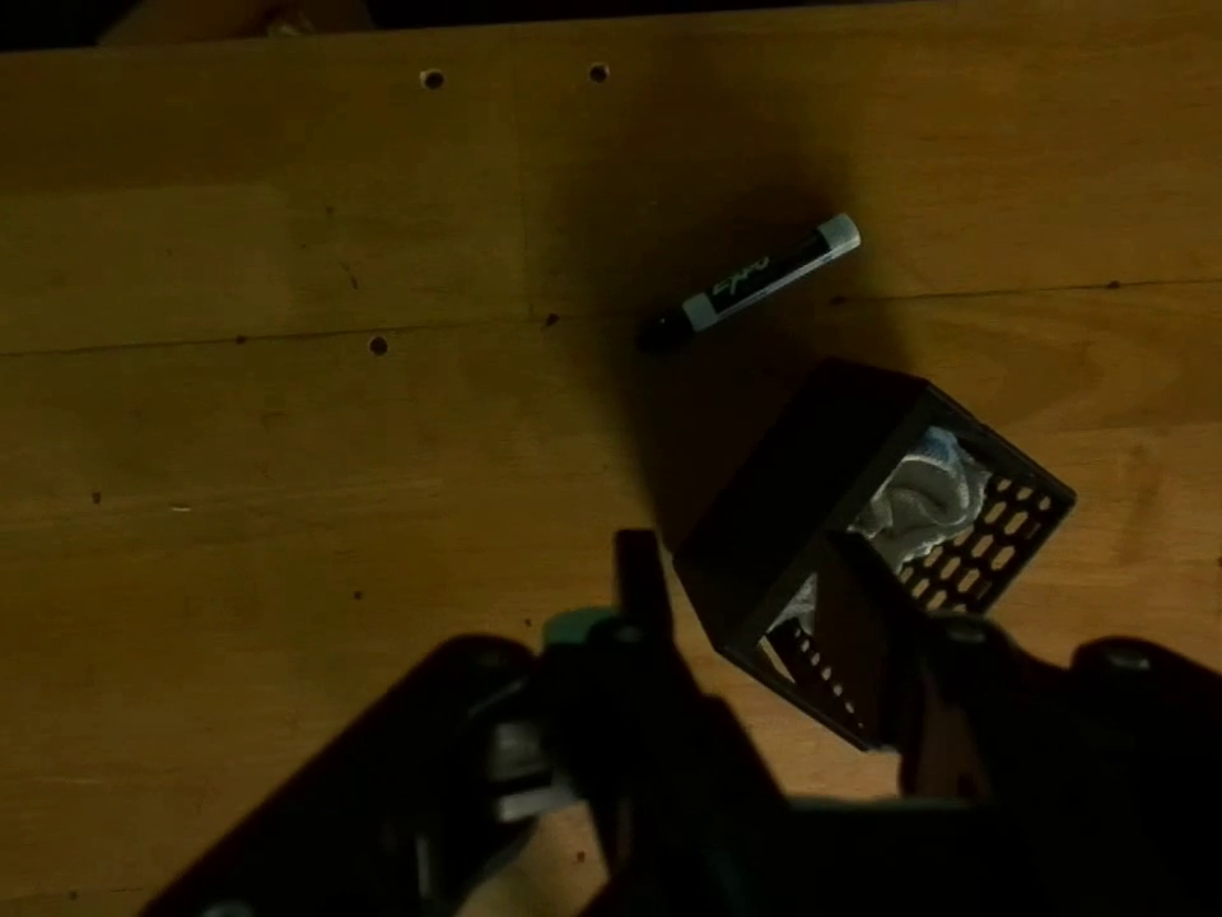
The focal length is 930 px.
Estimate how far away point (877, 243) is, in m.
0.476
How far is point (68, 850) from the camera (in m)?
0.525
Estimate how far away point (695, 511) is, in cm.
50.0
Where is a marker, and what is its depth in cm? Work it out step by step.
Location: (765, 275)
Edge pixels: (638, 345), (855, 226)
Size in the image = √((855 − 638)² + (345 − 226)²) = 247 px
True size ≈ 12.1 cm
Distance = focal length × true size / size in the image = 930 × 12.1 / 247 = 45.6 cm
